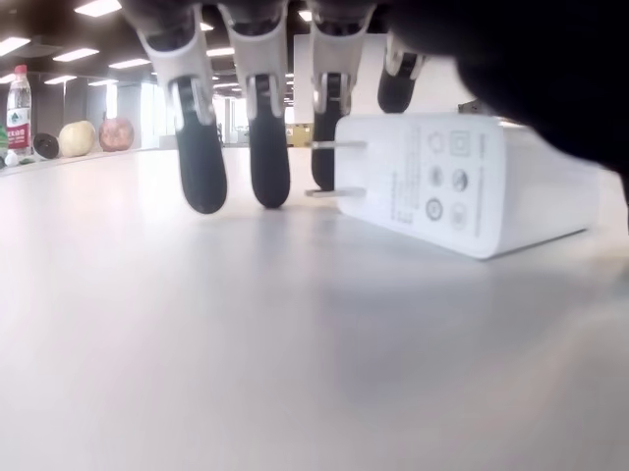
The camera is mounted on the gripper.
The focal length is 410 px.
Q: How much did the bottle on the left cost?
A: Can't tell from the photo.
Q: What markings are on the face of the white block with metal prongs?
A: It has small grey printed text and several little symbols or icons.
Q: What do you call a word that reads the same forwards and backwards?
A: A palindrome
Q: How far into the scene is the point at column 375, row 278, counting from the camera, in inches? Round it. Format: JSON
A: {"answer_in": 3}
Q: Quick one: the point at column 334, row 108 nearer the lens than the point at column 486, row 166? Format: JSON
A: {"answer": false}
Q: In this picture, how far from the camera is the charger at pixel column 462, row 182, in inches? Round it. Format: JSON
A: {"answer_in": 3}
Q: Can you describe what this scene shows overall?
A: Robotic fingers with dark tips reach down over a pale tabletop, next to a white plug-in power adapter lying on its side. Farther back at the left are a bottle with a red cap and some round, fruit-like objects. The background looks like a large indoor space with rows of bright ceiling lights.
Q: Seen from the camera, which is farther off, the point at column 290, row 292 or the point at column 181, row 213? Format: JSON
A: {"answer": "point at column 181, row 213"}
